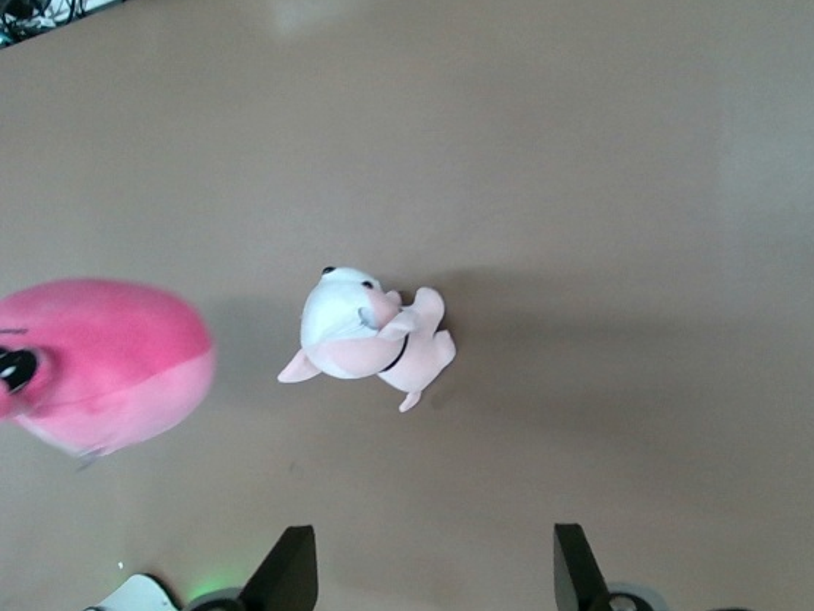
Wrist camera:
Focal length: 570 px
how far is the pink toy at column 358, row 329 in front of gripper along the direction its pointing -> About 38 centimetres
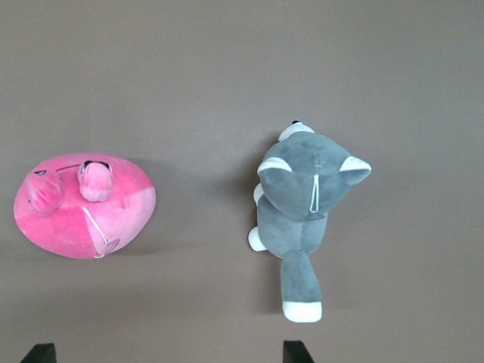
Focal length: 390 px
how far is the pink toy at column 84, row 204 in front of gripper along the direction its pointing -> About 30 centimetres
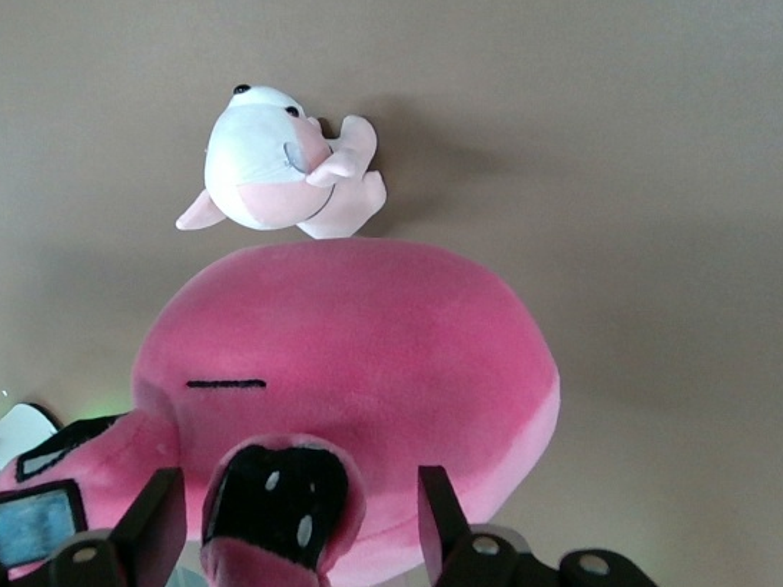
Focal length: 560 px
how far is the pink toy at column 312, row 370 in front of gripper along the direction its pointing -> About 3 centimetres
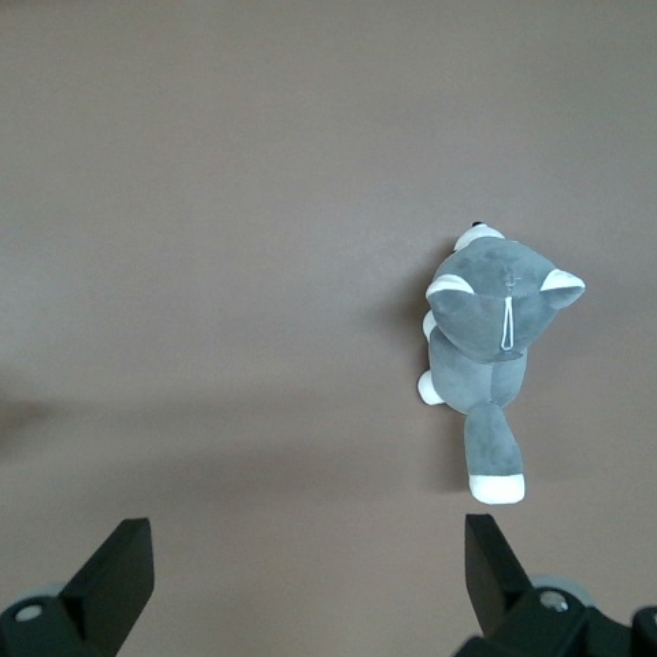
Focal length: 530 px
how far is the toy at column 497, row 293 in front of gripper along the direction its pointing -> About 30 centimetres
